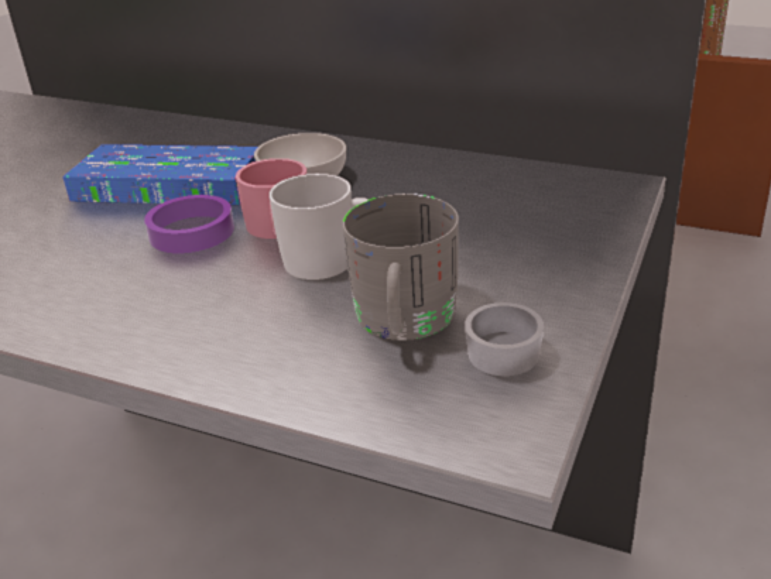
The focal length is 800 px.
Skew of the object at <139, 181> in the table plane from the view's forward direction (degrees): 79°
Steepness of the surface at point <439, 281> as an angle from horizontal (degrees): 88°
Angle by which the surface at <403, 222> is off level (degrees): 89°
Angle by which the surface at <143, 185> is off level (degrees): 88°
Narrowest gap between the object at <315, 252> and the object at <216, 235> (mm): 82 millimetres
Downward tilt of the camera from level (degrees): 33°
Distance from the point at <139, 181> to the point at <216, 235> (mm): 155 millimetres
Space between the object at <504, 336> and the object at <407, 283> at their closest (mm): 29 millimetres
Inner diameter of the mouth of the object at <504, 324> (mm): 56 millimetres
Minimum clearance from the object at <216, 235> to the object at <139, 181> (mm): 23 millimetres
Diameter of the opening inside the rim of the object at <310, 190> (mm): 75 millimetres
